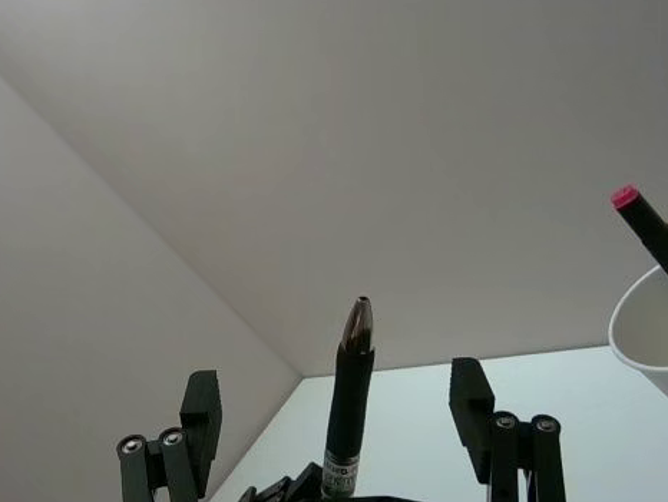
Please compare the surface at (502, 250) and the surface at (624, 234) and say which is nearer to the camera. The surface at (624, 234)
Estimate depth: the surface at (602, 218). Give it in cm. 40 centimeters
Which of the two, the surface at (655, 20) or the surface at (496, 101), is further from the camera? The surface at (496, 101)
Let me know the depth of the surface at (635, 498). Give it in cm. 36 centimeters
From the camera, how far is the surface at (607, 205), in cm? 39 centimeters
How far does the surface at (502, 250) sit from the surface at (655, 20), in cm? 23 centimeters
